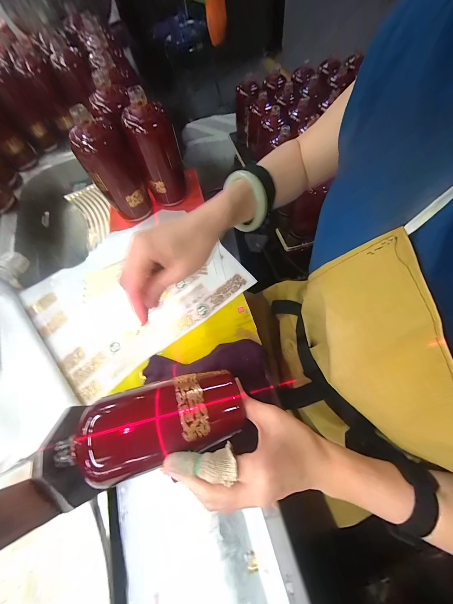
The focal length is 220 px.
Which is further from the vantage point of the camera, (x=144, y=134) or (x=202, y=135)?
(x=202, y=135)

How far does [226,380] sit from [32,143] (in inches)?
31.73

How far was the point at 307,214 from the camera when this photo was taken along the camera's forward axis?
0.615 metres

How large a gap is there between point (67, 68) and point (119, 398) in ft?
2.442

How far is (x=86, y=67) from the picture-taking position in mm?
497

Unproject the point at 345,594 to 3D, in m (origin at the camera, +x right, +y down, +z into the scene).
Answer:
(0.196, 0.482, 0.366)

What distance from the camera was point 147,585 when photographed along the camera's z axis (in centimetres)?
26.2

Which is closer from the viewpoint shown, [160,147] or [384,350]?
[384,350]

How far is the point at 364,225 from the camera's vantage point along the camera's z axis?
0.236 metres

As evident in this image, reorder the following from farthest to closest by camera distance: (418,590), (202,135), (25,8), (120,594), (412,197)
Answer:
(202,135) → (25,8) → (418,590) → (120,594) → (412,197)

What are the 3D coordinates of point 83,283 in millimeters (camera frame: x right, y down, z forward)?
(-274, -35, 426)

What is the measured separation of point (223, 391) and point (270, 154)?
1.084 ft

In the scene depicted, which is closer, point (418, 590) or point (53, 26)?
point (418, 590)

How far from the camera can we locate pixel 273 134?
68.2cm

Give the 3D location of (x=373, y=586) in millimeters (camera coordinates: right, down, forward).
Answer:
(241, 467, 364)

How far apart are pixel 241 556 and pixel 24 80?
3.216 feet

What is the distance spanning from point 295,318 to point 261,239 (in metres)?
0.171

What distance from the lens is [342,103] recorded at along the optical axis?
0.264 m

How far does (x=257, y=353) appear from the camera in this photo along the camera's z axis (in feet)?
1.048

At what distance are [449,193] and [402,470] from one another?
0.918 ft

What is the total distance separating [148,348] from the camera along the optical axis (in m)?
0.372

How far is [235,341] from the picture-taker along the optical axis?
0.357 meters

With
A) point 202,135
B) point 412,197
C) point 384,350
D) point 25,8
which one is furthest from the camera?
point 202,135
